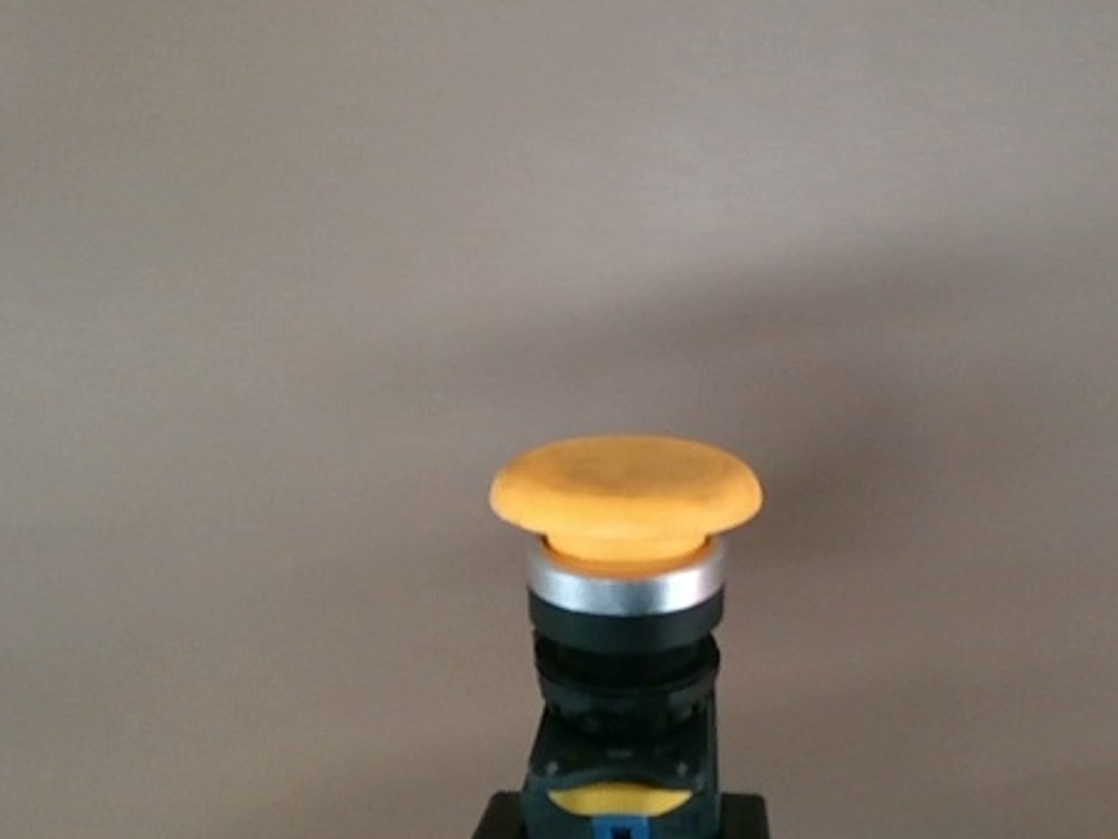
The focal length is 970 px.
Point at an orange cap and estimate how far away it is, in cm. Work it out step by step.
Position in the image: (628, 489)
Endpoints: (491, 506), (760, 506)
Apparent size = 760 - 491 = 269 px
Physical size ~ 3.9 cm
Distance = focal length * physical size / apparent size = 970 * 3.9 / 269 = 14.1 cm
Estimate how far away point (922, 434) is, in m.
0.406
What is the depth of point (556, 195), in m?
0.390
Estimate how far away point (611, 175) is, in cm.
38.7
